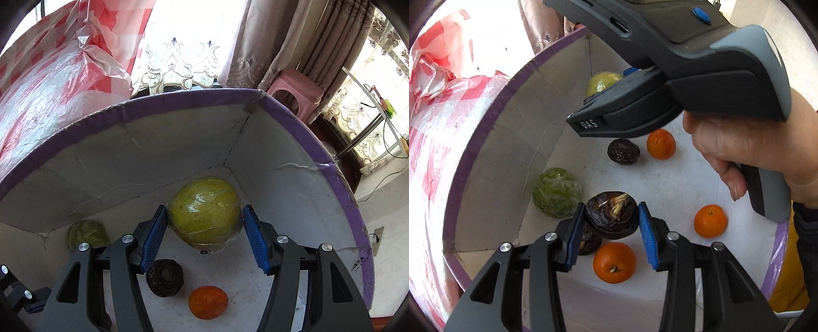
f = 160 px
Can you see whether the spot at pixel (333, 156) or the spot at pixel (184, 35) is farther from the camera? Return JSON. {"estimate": "spot at pixel (333, 156)"}
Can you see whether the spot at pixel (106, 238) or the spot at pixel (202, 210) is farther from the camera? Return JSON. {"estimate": "spot at pixel (106, 238)"}
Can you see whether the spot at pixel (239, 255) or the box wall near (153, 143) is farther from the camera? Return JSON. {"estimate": "spot at pixel (239, 255)"}
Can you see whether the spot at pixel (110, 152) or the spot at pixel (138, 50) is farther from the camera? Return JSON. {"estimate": "spot at pixel (138, 50)"}
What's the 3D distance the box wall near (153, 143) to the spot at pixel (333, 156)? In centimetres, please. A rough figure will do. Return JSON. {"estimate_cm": 147}
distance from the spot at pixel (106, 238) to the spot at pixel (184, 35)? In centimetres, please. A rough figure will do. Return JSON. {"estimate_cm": 94}
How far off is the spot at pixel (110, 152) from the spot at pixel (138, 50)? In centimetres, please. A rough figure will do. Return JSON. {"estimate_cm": 27}
